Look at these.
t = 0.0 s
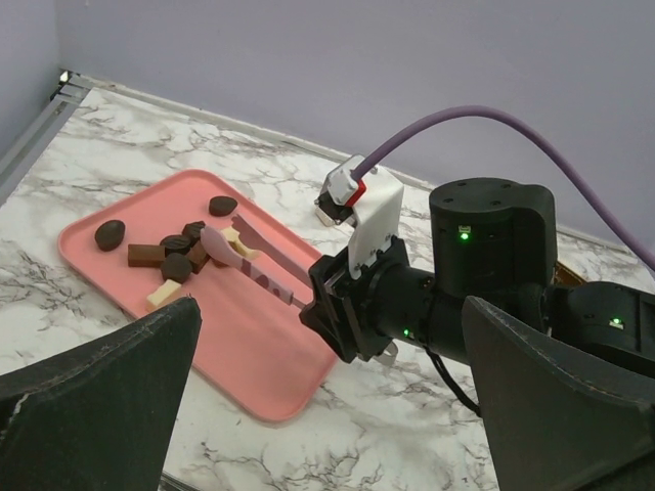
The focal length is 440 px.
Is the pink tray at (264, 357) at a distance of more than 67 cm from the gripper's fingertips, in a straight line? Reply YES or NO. NO
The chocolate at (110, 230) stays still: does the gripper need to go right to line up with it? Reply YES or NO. NO
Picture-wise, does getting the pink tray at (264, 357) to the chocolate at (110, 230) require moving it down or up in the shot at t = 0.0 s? Up
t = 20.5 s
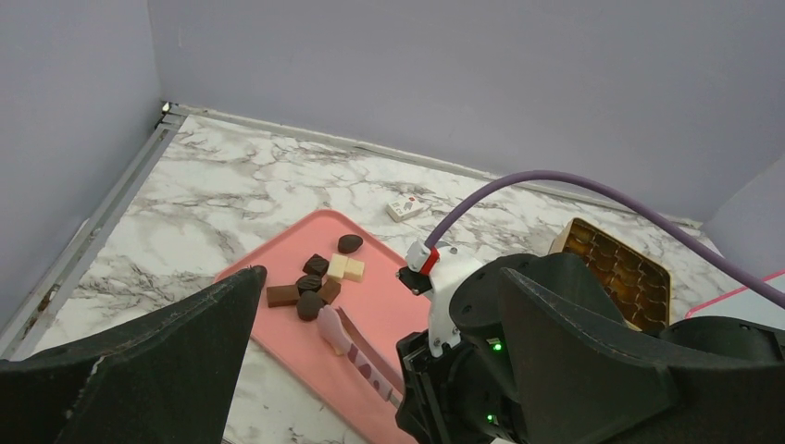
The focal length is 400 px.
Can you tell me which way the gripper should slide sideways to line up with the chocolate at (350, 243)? Left
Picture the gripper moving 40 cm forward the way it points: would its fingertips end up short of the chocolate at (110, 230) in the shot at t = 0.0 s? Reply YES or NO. NO
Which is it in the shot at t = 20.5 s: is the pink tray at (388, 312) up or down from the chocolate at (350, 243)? Down
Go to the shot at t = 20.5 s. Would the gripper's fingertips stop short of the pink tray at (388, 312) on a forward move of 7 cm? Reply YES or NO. YES
